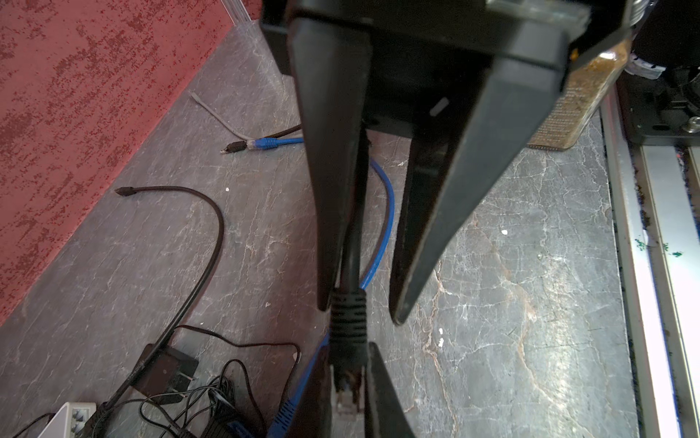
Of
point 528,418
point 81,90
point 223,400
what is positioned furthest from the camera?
point 81,90

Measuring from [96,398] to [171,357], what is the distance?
0.124 meters

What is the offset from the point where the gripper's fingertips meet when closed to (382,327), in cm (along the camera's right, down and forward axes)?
(3.2, 4.0, 12.3)

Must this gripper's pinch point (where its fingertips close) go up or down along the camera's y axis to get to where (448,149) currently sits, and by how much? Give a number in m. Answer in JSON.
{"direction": "up", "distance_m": 0.069}

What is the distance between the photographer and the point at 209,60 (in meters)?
0.581

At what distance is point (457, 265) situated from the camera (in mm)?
224

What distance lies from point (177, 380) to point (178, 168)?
31.7 centimetres

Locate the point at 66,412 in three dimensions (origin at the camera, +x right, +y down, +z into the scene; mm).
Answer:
(-268, 174, 235)

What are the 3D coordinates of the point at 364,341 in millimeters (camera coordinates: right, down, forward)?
(6, 37, 79)

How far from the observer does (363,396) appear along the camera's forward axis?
8.0 centimetres

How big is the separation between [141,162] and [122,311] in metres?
0.273

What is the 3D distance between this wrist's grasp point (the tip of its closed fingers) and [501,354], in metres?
0.156

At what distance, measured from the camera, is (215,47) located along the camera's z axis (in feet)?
2.077

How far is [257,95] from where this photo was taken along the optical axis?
453mm

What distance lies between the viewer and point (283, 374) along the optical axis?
22.2 centimetres

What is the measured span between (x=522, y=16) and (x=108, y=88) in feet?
2.146

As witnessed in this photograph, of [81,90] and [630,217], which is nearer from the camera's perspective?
[630,217]

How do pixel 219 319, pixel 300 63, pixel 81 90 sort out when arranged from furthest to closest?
1. pixel 81 90
2. pixel 219 319
3. pixel 300 63

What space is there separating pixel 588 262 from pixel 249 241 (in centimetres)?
33.1

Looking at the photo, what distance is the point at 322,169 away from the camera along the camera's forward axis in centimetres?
6.9

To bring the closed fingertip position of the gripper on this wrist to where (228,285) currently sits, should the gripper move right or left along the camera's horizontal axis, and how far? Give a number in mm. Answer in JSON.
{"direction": "left", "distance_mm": 136}

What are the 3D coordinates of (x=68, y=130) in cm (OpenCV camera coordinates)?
(-47.3, -13.8, 41.7)

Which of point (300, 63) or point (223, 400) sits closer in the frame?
point (300, 63)

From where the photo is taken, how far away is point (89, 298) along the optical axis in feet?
1.107

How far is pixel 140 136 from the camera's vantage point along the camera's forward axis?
0.514m

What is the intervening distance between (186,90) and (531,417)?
2.365ft

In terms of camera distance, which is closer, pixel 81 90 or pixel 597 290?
pixel 597 290
